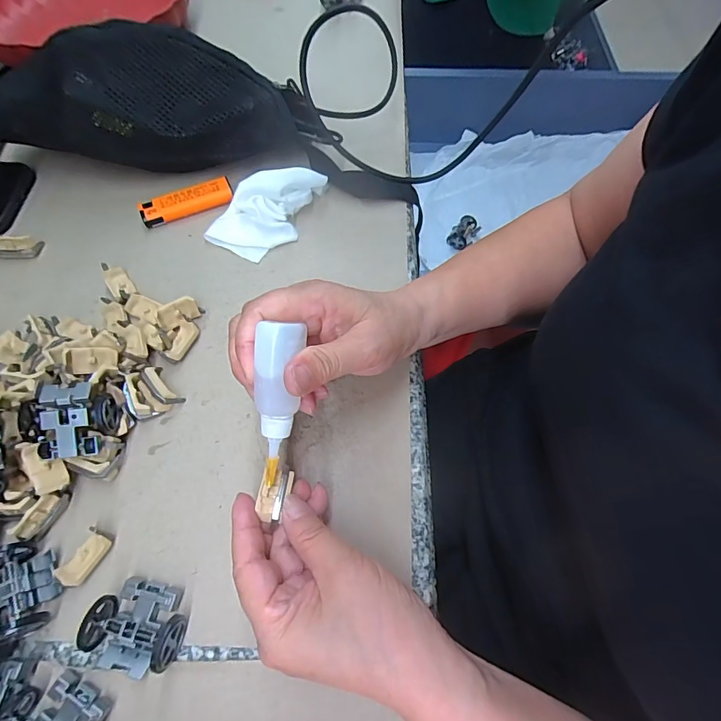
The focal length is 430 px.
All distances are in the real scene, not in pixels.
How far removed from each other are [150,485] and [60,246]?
23.6 cm

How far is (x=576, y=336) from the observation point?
0.23 metres

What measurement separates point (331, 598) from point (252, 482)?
106 millimetres

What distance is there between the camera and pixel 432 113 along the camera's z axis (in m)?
0.75

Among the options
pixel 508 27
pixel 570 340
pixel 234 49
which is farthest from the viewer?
pixel 508 27

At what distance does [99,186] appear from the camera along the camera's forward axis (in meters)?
0.41

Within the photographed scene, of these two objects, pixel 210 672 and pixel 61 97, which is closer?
pixel 210 672

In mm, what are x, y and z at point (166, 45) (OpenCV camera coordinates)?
(-154, -250, 354)

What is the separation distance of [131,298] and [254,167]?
16.6 cm

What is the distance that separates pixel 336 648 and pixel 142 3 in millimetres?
735

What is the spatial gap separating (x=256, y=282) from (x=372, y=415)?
150 mm

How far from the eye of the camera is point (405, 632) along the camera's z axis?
19.1cm

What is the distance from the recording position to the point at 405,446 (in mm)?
290

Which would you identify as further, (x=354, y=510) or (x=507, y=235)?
(x=507, y=235)

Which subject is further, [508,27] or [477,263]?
[508,27]

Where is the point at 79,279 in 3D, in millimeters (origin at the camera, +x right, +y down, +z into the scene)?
(-233, -67, 365)

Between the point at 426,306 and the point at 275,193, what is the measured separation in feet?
0.57

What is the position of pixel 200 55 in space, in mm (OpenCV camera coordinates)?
(-129, -245, 359)

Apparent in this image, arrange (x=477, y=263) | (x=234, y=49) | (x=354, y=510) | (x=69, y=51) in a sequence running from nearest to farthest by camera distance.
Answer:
(x=354, y=510) → (x=477, y=263) → (x=69, y=51) → (x=234, y=49)

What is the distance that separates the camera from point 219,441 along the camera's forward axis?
297 millimetres

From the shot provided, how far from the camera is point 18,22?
0.54 m

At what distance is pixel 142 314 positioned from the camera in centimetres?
34.0

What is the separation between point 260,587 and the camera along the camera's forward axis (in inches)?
8.04
